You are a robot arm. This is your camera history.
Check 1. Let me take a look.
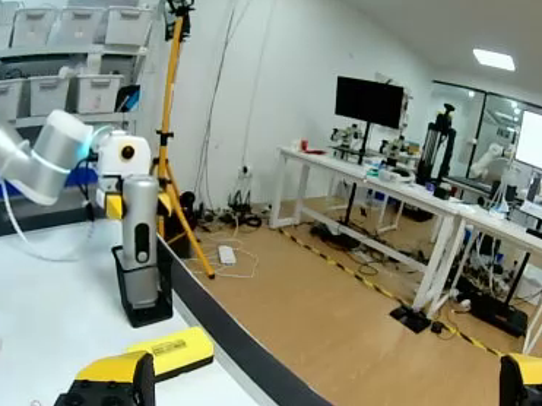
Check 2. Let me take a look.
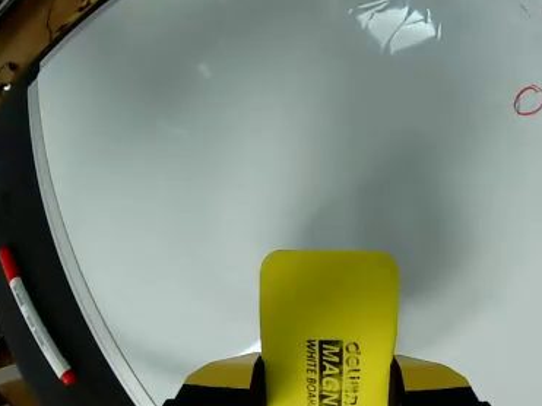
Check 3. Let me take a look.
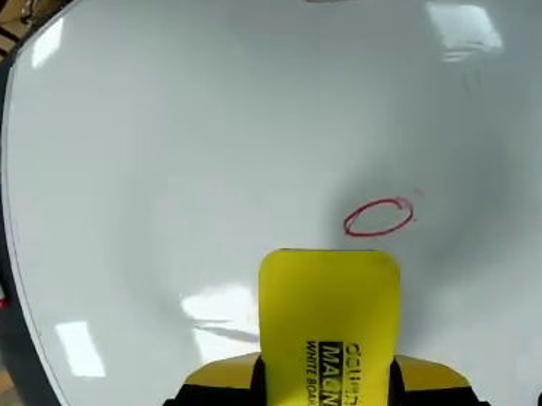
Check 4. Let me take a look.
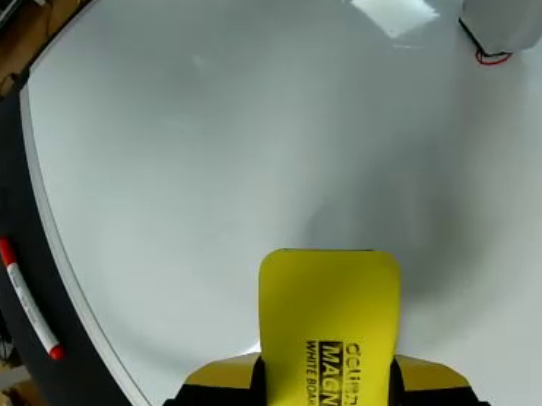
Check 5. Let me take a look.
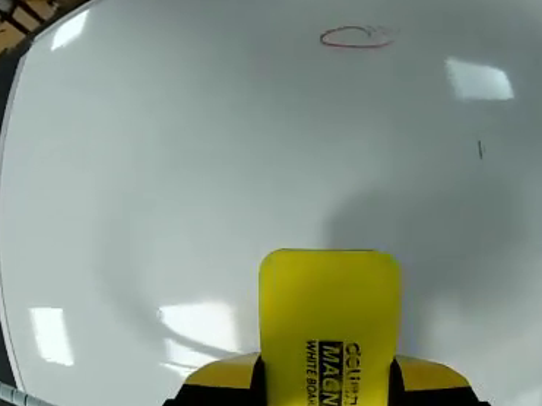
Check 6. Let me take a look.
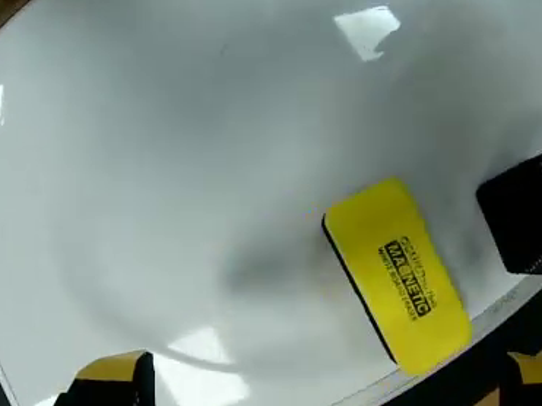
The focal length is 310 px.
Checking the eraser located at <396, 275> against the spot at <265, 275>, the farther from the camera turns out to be the spot at <265, 275>.
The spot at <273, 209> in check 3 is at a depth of 0.2 m.
